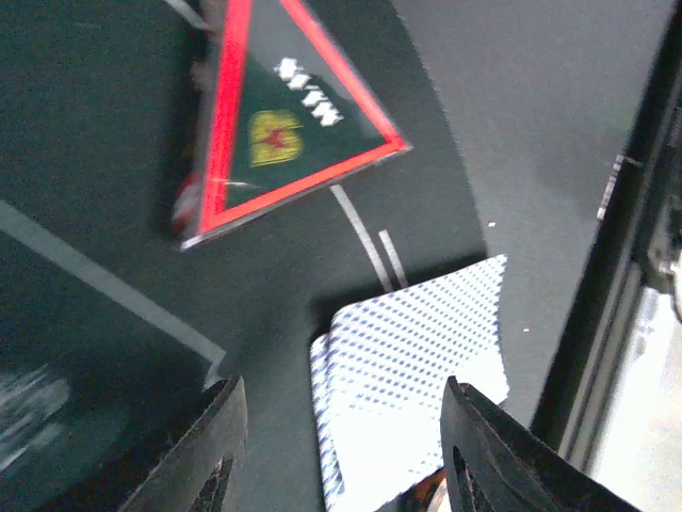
Looking through the camera, the point at <661, 42> is about 262 mm away.
The point at <193, 447> has a depth from the camera of 72 mm.
Measured point to point, the point at <28, 201> and the point at <312, 357> are 75 mm apart.
Relative to the camera, the point at <593, 300> sits at a depth of 253 mm.
The point at <28, 201> has a depth from the camera of 75 mm.
